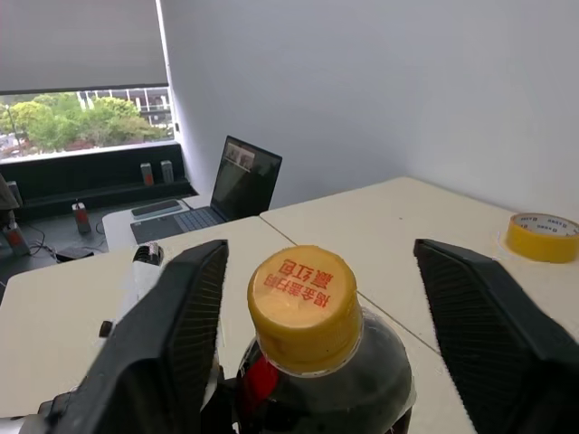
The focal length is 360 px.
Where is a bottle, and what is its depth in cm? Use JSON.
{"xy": [324, 368], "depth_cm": 8.5}
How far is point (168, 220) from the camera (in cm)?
88.6
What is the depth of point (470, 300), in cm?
7.3
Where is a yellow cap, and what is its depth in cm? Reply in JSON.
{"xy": [302, 300], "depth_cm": 8.1}
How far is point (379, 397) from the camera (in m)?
0.091
